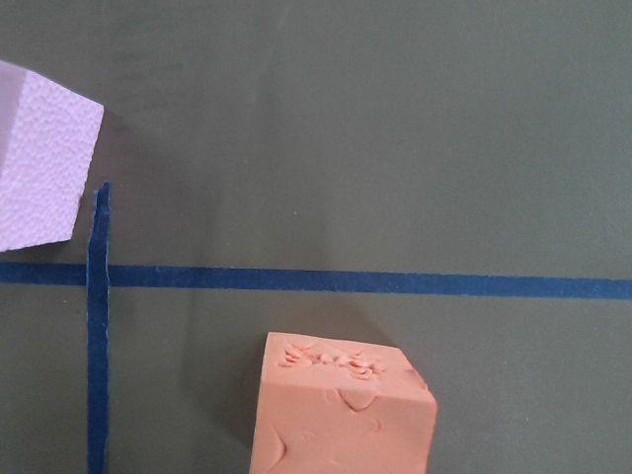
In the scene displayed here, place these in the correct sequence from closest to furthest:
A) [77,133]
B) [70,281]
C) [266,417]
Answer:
[266,417], [77,133], [70,281]

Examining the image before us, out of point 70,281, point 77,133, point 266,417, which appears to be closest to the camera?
point 266,417

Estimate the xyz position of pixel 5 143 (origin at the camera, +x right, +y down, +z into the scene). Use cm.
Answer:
(-9.4, -2.9, 13.8)

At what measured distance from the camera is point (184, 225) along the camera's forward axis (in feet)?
0.67

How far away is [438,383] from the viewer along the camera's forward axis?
217 millimetres

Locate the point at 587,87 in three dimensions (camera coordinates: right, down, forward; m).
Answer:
(0.124, -0.070, 0.209)

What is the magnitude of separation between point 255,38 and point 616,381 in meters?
0.23

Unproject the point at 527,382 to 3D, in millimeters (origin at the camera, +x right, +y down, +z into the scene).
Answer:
(101, 68, 220)

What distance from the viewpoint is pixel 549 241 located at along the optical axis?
215 millimetres

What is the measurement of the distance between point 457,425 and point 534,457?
0.04 meters

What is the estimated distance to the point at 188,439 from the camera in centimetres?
21.0

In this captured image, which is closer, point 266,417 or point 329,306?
point 266,417

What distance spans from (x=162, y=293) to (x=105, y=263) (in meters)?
0.03

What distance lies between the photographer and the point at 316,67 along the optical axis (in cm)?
20.1

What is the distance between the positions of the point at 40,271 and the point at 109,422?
7.4 cm

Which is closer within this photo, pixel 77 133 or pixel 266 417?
pixel 266 417

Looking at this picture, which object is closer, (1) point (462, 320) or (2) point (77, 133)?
(2) point (77, 133)

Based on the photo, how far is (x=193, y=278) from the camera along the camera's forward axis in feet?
0.67

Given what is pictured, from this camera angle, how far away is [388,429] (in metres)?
0.15

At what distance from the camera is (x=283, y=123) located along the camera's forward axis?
0.664ft

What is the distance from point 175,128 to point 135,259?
6.0 cm

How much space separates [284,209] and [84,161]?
8.6cm

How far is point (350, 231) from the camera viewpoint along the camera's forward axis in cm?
20.8
